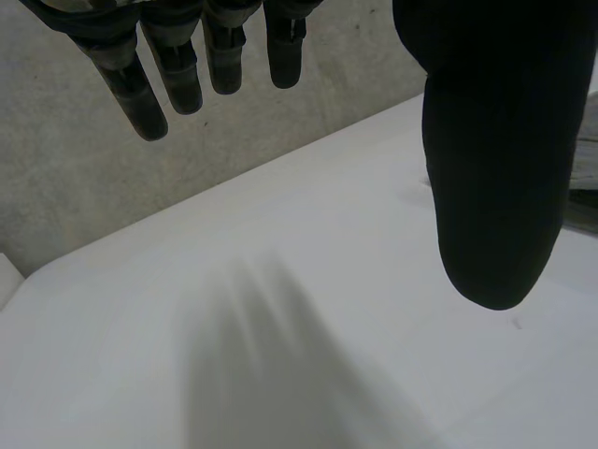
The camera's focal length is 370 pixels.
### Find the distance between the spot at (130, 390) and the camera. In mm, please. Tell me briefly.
From the viewpoint of this photo, the spot at (130, 390) is 239 mm away.

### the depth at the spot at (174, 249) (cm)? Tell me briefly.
The spot at (174, 249) is at a depth of 44 cm.

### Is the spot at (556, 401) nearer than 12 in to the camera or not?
Yes

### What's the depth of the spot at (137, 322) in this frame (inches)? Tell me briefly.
From where the picture was taken, the spot at (137, 322) is about 12 in away.

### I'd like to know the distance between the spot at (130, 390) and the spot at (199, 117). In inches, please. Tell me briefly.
The Euclidean distance from the spot at (130, 390) to the spot at (199, 117) measures 18 in.

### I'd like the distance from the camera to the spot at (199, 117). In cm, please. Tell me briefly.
The spot at (199, 117) has a depth from the camera of 59 cm.

